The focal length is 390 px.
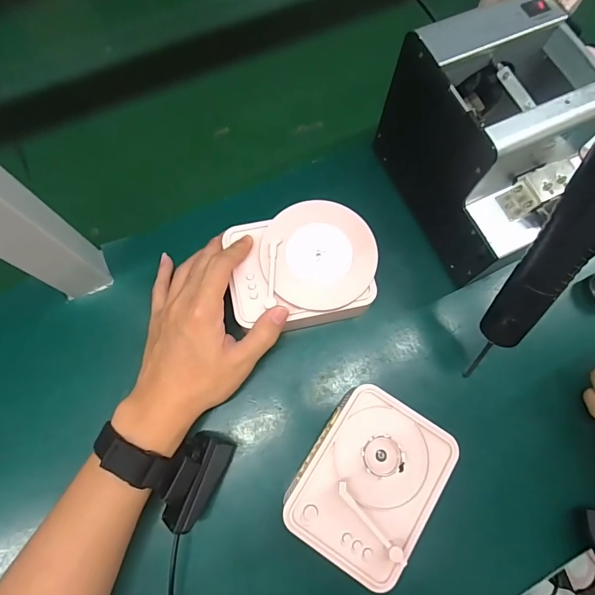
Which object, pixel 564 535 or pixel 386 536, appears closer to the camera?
pixel 386 536

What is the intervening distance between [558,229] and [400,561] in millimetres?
254

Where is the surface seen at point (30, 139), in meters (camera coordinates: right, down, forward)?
(-0.287, -0.170, 0.437)

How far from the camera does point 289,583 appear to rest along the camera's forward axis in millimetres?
328

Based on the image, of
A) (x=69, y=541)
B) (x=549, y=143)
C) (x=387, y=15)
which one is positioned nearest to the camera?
(x=69, y=541)

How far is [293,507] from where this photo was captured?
0.30 m

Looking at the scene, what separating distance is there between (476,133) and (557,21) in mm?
127

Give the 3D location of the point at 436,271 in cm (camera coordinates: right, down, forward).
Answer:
(14.3, -2.7, 40.0)

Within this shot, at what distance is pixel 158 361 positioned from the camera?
0.33m

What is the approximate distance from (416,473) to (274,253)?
0.700 ft

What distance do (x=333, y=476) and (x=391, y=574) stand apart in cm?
7.8

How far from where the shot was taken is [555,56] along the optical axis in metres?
0.32

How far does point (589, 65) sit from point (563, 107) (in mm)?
57

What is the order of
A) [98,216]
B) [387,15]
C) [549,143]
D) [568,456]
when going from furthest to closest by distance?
1. [387,15]
2. [98,216]
3. [568,456]
4. [549,143]

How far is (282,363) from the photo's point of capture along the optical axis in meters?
0.38

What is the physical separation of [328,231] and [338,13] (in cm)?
36.2

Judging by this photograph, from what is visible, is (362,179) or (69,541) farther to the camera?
(362,179)

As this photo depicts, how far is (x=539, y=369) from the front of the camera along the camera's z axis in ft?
1.25

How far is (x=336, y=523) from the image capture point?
0.973 ft

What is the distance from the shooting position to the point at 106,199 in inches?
17.08

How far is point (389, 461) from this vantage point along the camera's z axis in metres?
0.31

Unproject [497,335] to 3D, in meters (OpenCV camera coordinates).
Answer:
(0.161, 0.031, 0.310)
